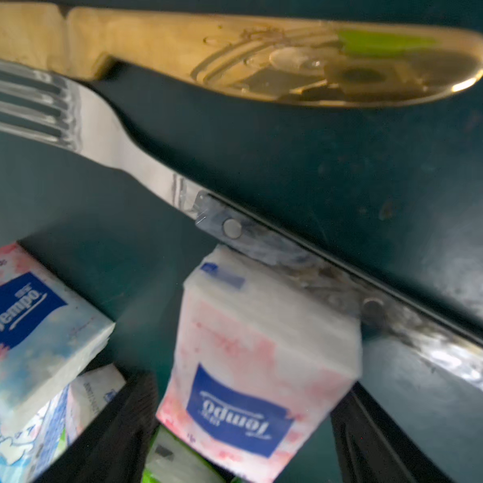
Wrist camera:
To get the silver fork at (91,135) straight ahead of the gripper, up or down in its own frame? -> Up
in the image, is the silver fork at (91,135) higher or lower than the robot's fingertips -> Higher
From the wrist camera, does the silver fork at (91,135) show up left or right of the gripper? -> Left
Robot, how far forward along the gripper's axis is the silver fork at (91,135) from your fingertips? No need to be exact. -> 0.04 meters
